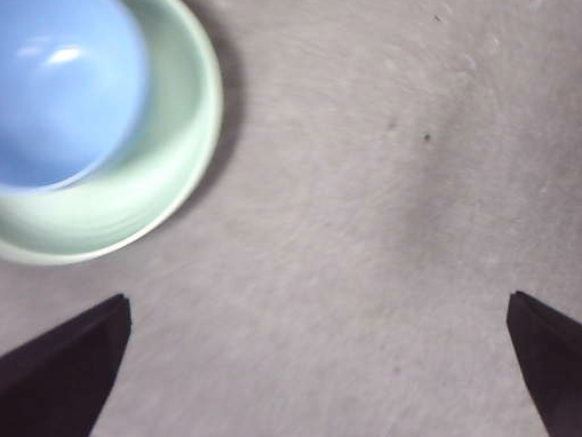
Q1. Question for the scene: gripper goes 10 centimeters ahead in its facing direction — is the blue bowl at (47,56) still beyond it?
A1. yes

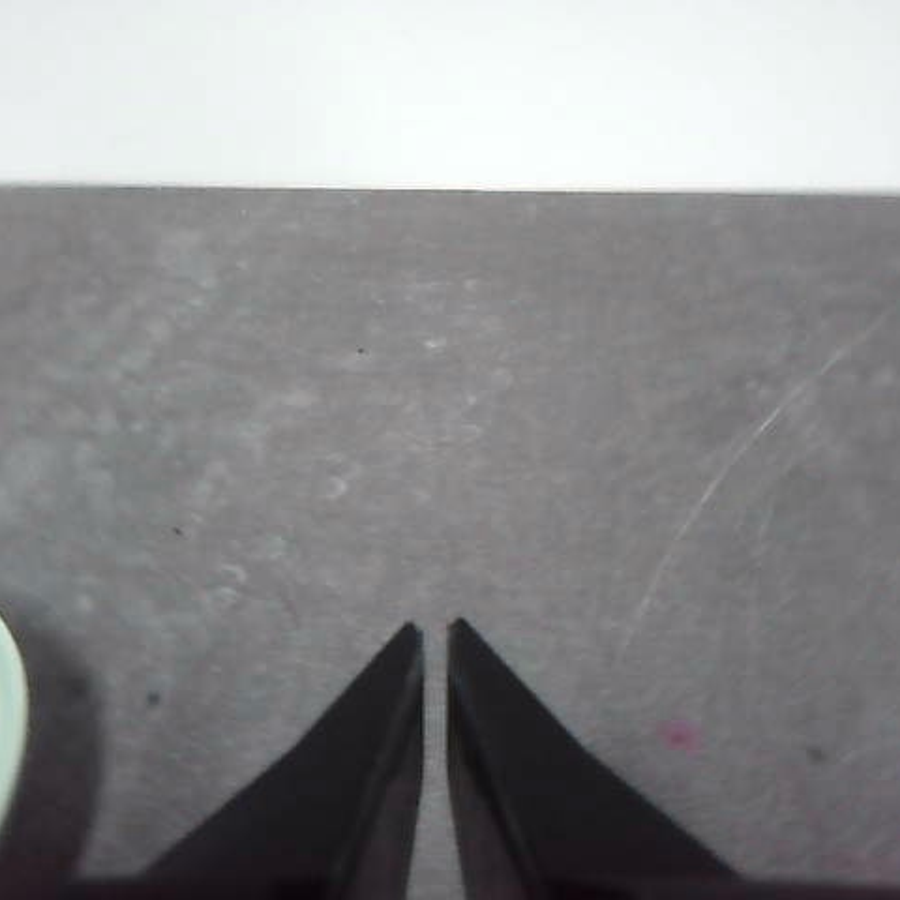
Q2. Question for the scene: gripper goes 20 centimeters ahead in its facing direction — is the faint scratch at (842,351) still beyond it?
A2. yes

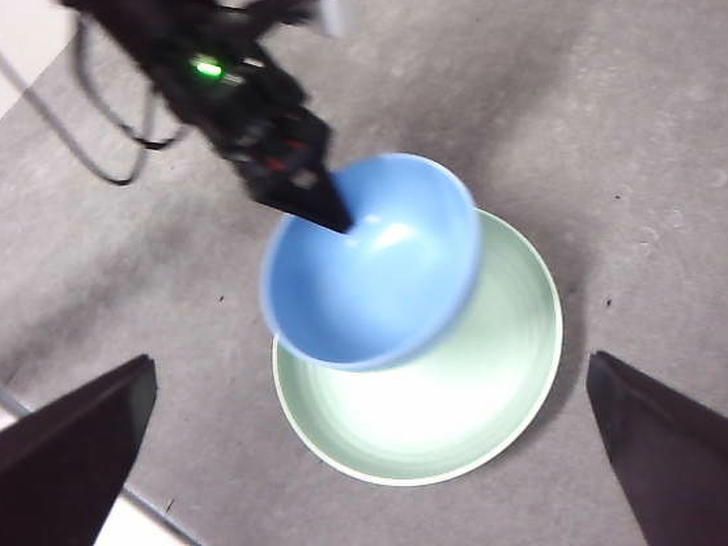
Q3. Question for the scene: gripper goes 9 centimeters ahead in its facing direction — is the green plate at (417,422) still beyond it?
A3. yes

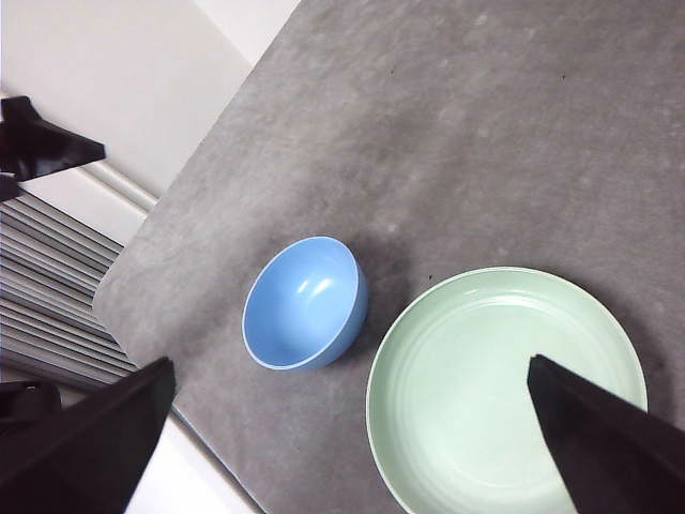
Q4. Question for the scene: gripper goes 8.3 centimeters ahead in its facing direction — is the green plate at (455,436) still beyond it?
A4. yes

